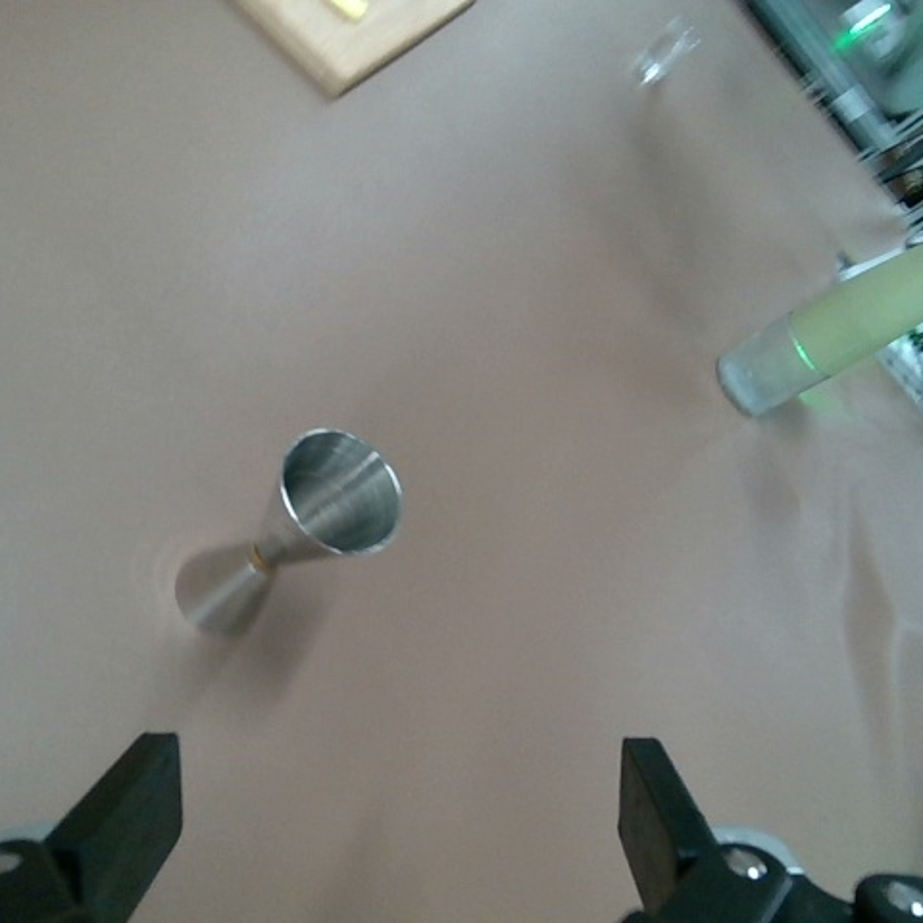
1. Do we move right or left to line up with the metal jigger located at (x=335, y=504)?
Left
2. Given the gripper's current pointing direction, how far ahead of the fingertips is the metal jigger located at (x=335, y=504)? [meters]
Approx. 0.127 meters
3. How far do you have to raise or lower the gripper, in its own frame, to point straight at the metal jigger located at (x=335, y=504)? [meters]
Up 0.038 meters
